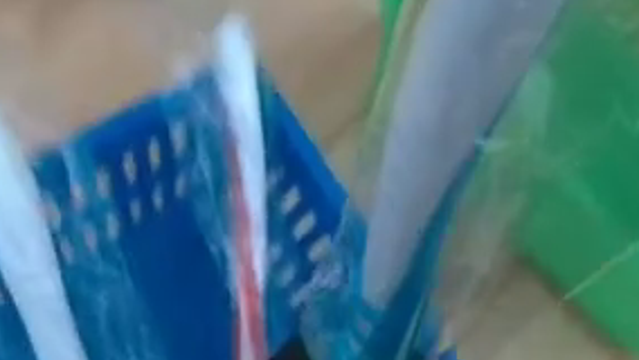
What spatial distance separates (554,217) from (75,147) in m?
0.128

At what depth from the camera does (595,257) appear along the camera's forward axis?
204mm

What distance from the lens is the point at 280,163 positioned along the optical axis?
163 mm

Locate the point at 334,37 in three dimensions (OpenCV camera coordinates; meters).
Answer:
(0.004, -0.047, 0.249)

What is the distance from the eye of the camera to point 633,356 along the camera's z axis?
0.240 meters

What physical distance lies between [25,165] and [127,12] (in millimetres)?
102

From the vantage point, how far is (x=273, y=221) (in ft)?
0.532

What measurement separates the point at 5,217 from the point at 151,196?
0.031 m

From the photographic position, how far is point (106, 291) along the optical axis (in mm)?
152

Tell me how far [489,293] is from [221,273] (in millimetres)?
106

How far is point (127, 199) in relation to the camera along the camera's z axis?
15.4 cm

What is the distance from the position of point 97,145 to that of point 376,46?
126mm

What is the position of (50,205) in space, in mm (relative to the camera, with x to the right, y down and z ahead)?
(-55, 5, 146)

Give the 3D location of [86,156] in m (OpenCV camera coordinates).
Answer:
(-0.048, -0.005, 0.149)

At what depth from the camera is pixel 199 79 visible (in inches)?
6.23

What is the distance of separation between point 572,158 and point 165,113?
0.516ft

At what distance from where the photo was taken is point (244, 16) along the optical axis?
242 mm

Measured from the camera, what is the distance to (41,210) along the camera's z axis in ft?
0.469
